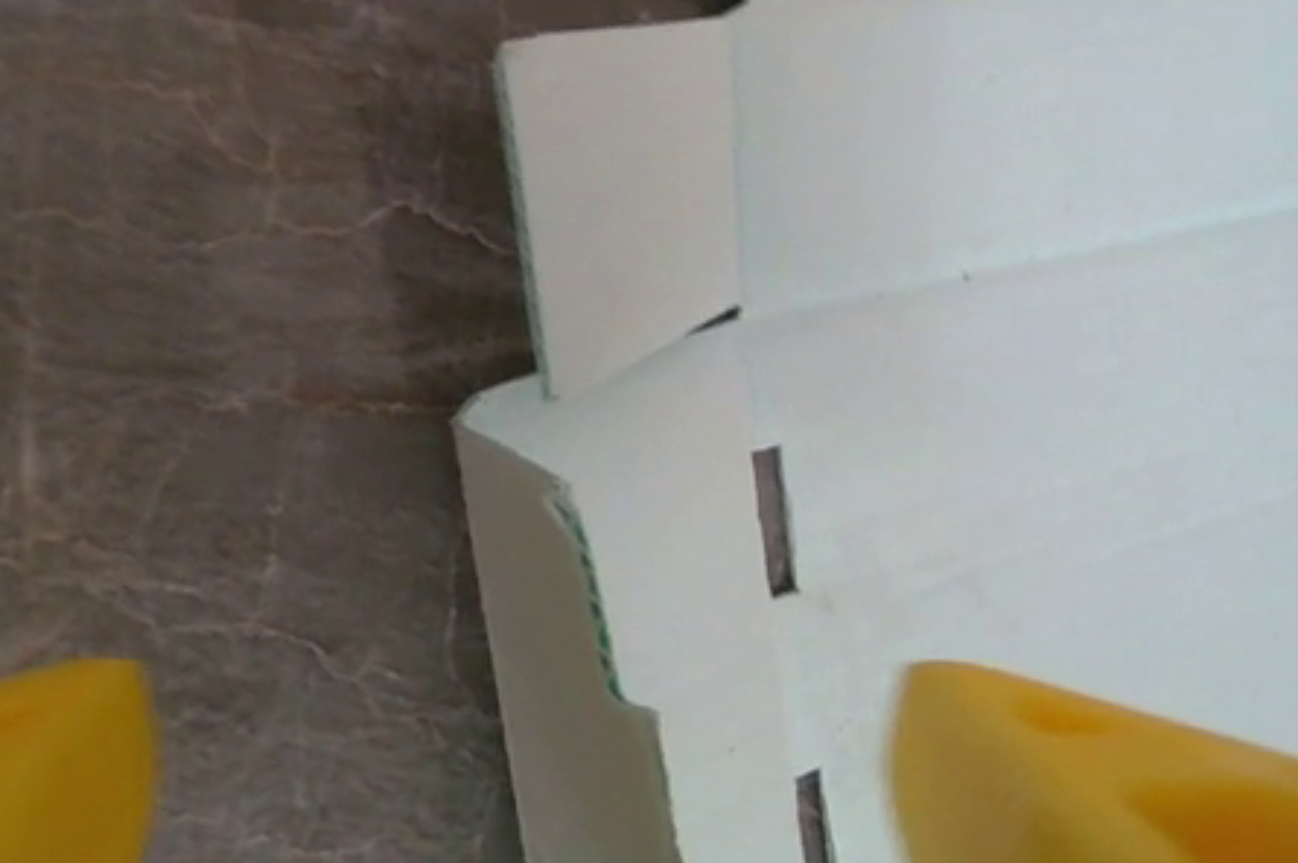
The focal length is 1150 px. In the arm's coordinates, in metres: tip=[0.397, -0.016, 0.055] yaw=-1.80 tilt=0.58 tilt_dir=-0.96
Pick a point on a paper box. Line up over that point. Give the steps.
Paper box: pixel (1042, 170)
Spot straight below the gripper: (371, 575)
Error right in the image ≈ 0.101 m
Error up in the image ≈ 0.048 m
Image right, in the arm's axes = (cos(yaw), sin(yaw)) = (cos(-1.80), sin(-1.80)) = (-0.227, -0.974)
Image up, in the arm's axes = (-sin(yaw), cos(yaw)) = (0.974, -0.227)
Move = error right * image right + error up * image up = 0.101 * (-0.227, -0.974) + 0.048 * (0.974, -0.227) = (0.024, -0.109) m
New position = tip + move = (0.397, -0.016) + (0.024, -0.109) = (0.421, -0.125) m
Length of the move = sqrt(0.024^2 + (-0.109)^2) = 0.112 m
Lined up to begin with (within 0.02 m)? 0.112 >= 0.02, so no
